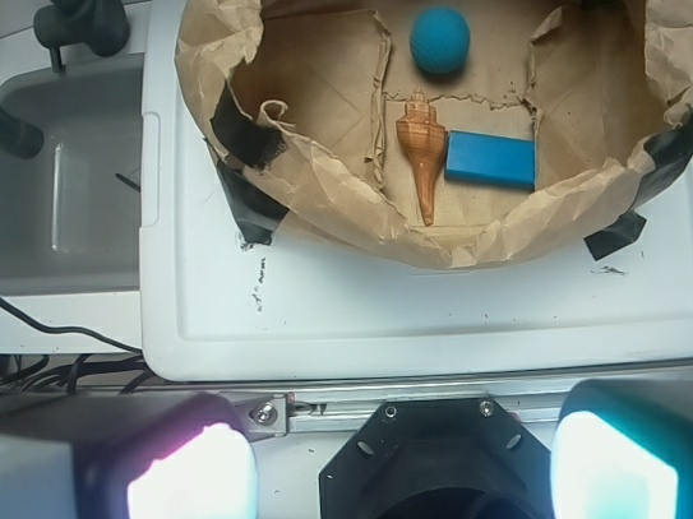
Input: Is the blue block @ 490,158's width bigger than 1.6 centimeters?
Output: Yes.
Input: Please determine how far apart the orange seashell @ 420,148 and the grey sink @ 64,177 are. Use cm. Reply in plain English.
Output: distance from the orange seashell @ 420,148 to the grey sink @ 64,177 is roughly 29.0 centimeters
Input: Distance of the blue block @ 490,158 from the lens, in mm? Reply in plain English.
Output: Measured from the camera, the blue block @ 490,158 is 280 millimeters away.
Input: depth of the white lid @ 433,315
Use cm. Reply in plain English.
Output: Seen from the camera, the white lid @ 433,315 lies at a depth of 28.4 centimeters.
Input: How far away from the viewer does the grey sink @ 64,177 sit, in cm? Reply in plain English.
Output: The distance between the lens and the grey sink @ 64,177 is 32.5 centimeters.
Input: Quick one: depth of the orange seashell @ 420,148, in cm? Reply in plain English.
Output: The camera sees the orange seashell @ 420,148 at a depth of 27.2 centimeters.
